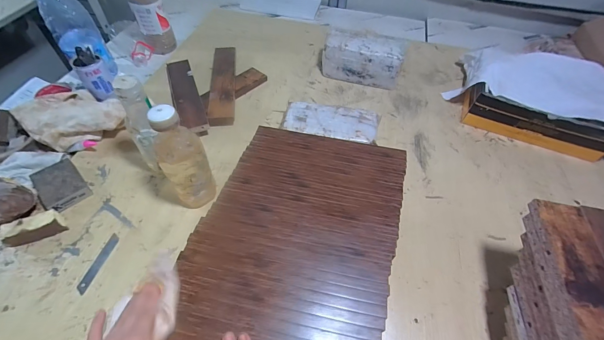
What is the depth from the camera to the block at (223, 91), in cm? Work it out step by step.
Edge pixels: (221, 47), (221, 126)
True span across the view ≈ 20.5 cm
Span in pixels = 126 − 47 = 79 px
Focal length ≈ 280 px
Distance from the camera = focal length × true span ÷ span in pixels = 280 × 20.5 ÷ 79 = 72.7 cm
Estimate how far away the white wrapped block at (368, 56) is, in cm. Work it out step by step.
Edge pixels: (322, 51), (401, 65)
True span across the view ≈ 22.3 cm
Span in pixels = √((401 − 322)² + (65 − 51)²) = 80 px
Distance from the camera = focal length × true span ÷ span in pixels = 280 × 22.3 ÷ 80 = 78.0 cm
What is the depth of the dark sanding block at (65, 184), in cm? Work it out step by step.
Edge pixels: (37, 197), (80, 174)
True span across the view ≈ 9.3 cm
Span in pixels = √((80 − 37)² + (197 − 174)²) = 49 px
Distance from the camera = focal length × true span ÷ span in pixels = 280 × 9.3 ÷ 49 = 53.1 cm
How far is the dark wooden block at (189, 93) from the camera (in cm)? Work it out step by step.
Edge pixels: (173, 62), (199, 136)
True span across the view ≈ 19.6 cm
Span in pixels = √((199 − 173)² + (136 − 62)²) = 78 px
Distance from the camera = focal length × true span ÷ span in pixels = 280 × 19.6 ÷ 78 = 70.4 cm
